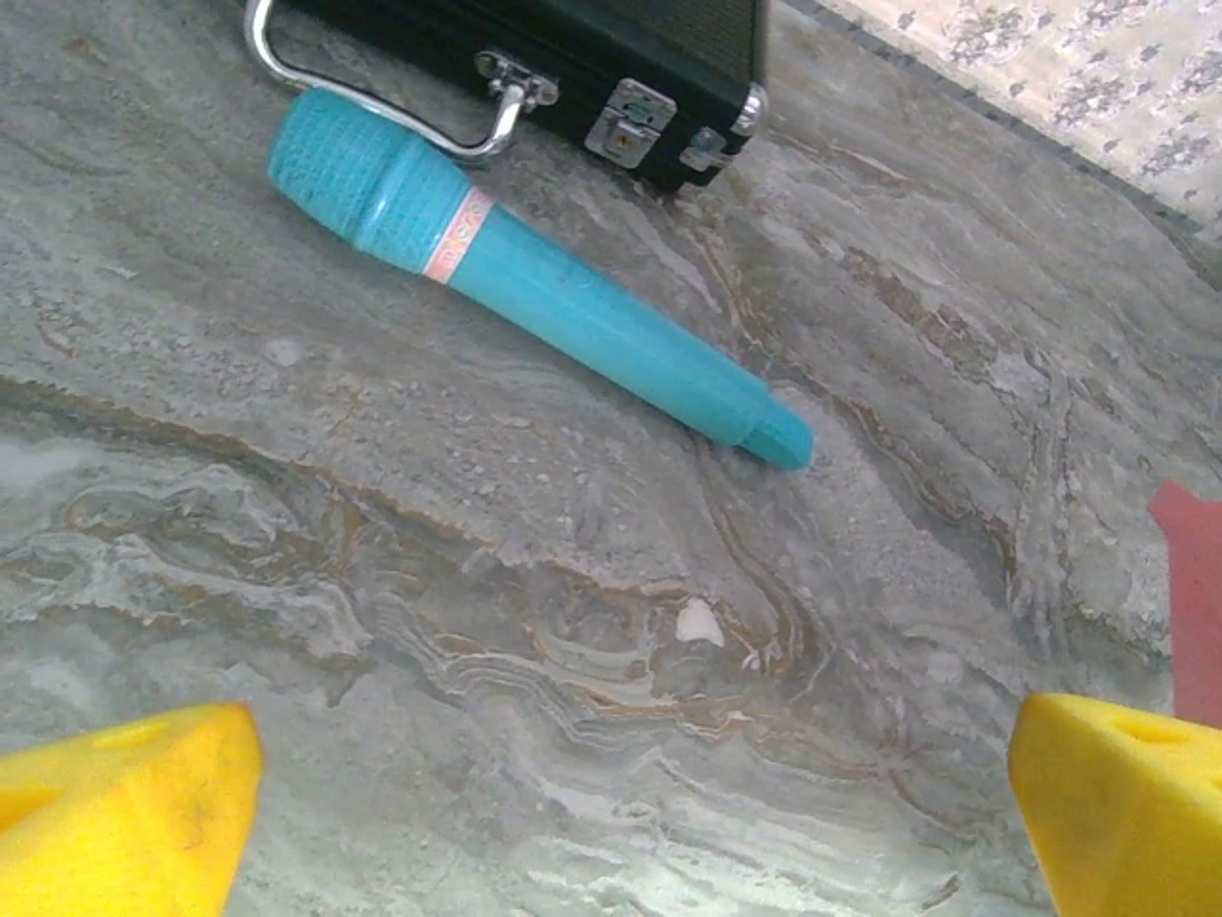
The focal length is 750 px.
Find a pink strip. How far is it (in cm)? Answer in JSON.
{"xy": [472, 211], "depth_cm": 26.0}
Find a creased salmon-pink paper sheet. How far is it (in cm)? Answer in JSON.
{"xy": [1190, 520], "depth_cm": 49.1}
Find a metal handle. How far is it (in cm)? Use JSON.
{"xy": [520, 86], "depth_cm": 30.7}
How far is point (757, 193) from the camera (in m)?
0.401
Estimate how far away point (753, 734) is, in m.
0.285
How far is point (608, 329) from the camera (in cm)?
28.1
